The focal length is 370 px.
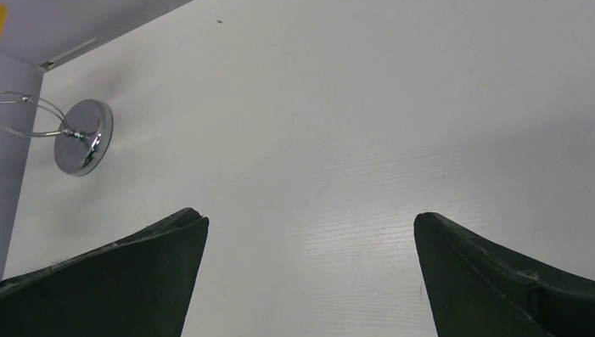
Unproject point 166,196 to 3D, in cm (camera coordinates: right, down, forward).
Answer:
(-19.5, 4.2, 55.7)

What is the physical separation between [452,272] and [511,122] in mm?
291

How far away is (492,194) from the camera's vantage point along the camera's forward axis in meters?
0.33

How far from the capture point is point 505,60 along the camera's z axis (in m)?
0.36

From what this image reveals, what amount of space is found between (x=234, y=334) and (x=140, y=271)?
0.39 metres

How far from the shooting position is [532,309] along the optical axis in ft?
0.22

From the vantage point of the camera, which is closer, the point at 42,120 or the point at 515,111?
the point at 515,111

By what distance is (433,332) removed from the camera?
331 millimetres

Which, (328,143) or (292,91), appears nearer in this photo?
(328,143)

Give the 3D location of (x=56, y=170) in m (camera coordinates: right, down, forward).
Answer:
(-0.470, 0.003, 0.734)

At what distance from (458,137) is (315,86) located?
0.19 metres

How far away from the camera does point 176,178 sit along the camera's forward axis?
555mm

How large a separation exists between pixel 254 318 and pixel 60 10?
69.5 centimetres

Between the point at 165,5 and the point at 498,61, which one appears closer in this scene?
the point at 498,61

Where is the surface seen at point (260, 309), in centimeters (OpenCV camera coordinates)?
(-4.3, 16.5, 42.9)

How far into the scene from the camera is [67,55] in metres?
0.83

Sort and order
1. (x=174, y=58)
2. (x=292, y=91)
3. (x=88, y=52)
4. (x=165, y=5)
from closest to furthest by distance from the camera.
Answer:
(x=292, y=91) < (x=174, y=58) < (x=165, y=5) < (x=88, y=52)

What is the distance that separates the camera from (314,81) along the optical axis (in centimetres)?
47.0

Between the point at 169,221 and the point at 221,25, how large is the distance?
1.752 ft

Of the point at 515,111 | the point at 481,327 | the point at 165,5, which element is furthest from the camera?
the point at 165,5

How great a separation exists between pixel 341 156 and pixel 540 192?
202 millimetres

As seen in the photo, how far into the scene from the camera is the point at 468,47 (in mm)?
378

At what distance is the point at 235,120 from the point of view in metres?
0.52
